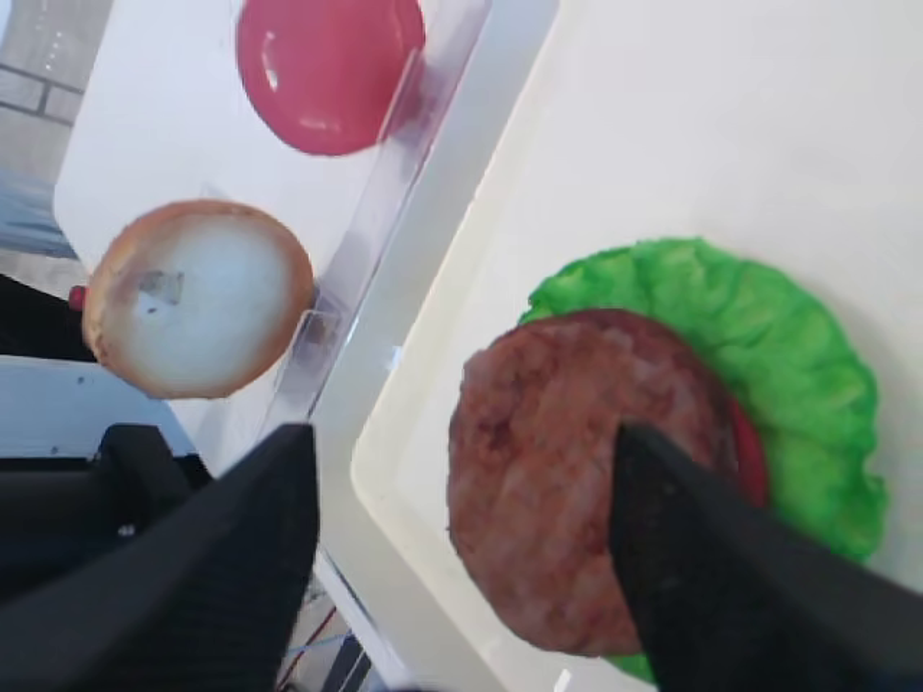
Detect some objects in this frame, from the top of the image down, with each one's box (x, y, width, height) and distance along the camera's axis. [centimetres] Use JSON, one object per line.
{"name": "red toy tomato slice", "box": [237, 0, 188, 156], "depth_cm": 26.5}
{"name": "toy burger bun", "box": [82, 200, 231, 199], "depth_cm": 29.7}
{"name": "green toy lettuce", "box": [521, 239, 367, 322], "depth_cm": 16.9}
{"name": "brown toy burger patty", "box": [447, 310, 290, 346], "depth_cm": 18.8}
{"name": "red toy tomato slice", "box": [731, 398, 39, 109], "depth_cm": 16.9}

